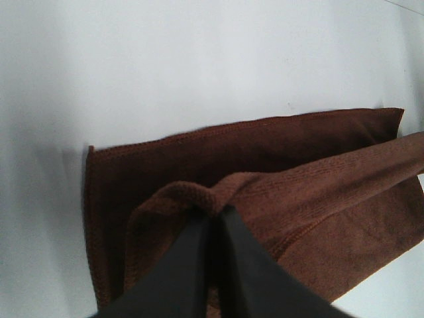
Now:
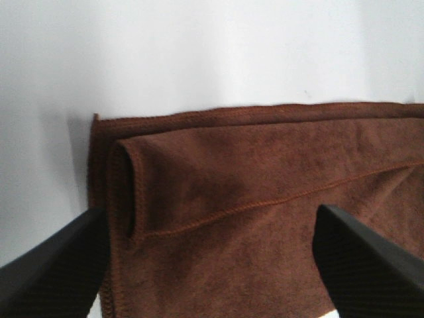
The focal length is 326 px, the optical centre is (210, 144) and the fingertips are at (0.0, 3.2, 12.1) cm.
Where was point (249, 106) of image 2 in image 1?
[235, 122]
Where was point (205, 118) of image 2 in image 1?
[194, 138]
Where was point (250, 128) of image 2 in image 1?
[236, 144]
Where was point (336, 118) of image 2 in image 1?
[314, 128]
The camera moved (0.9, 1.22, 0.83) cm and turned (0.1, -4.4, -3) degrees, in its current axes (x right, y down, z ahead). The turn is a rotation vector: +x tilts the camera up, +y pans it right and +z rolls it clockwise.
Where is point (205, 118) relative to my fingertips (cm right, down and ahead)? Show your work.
In image 1: (194, 138)
Lens distortion: small
With the camera's turn undone = (194, 138) rotated by (-0.1, 4.4, 3) degrees = (219, 138)
Shift in y = 138 - 118 = 20 px
Pixels from centre = 138 - 144 = -6 px
Depth = (focal length * move down - pixels from centre * move ahead) / shift = (326 * 1.22 - (-6) * 0.83) / 20 = (397.72 - (-4.98)) / 20 = 402.7 / 20 = 20.1 cm
Right of the camera = (x - centre x) * depth / focal length = (205 - 210) * 20.1 / 326 = -0.3 cm
Down from the camera = (y - centre y) * depth / focal length = (118 - 144) * 20.1 / 326 = -1.6 cm
Offset = (right, down, depth) - fingertips = (-0.3, -1.6, 20.1) - (0.0, 3.2, 12.1) = (-0.3, -4.8, 8.0) cm
Is that point where the fingertips would close? no
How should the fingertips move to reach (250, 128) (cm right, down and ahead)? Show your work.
In image 1: (236, 144)
Lens distortion: small
With the camera's turn undone = (236, 144) rotated by (-0.1, 4.4, 3) degrees = (261, 147)
Shift in y = 147 - 128 = 19 px
Pixels from centre = 147 - 144 = 3 px
Depth = (focal length * move down - pixels from centre * move ahead) / shift = (326 * 1.22 - 3 * 0.83) / 19 = (397.72 - 2.49) / 19 = 395.23 / 19 = 20.8 cm
Right of the camera = (x - centre x) * depth / focal length = (250 - 210) * 20.8 / 326 = 2.6 cm
Down from the camera = (y - centre y) * depth / focal length = (128 - 144) * 20.8 / 326 = -1.0 cm
Offset = (right, down, depth) - fingertips = (2.6, -1.0, 20.8) - (0.0, 3.2, 12.1) = (2.6, -4.2, 8.7) cm
Is that point where the fingertips would close? no
